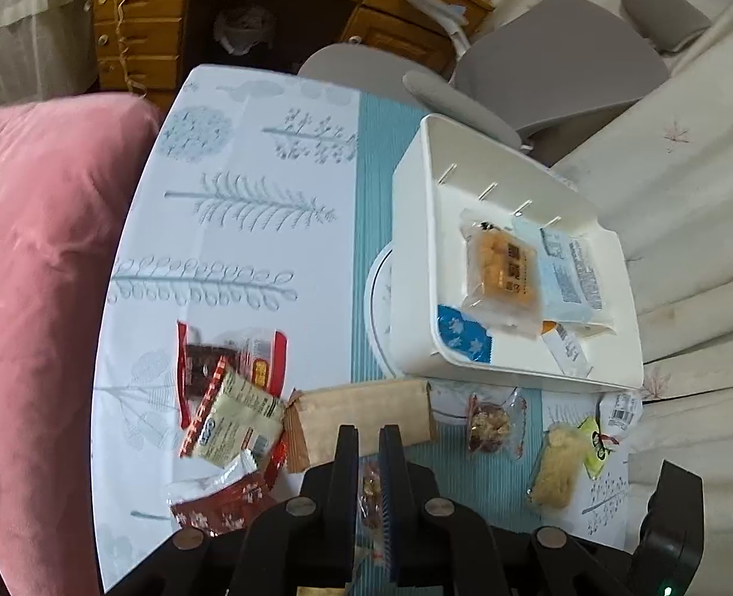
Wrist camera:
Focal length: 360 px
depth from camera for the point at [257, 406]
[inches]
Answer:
9.1 inches
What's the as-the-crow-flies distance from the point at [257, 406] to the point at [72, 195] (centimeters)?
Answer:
41.6 centimeters
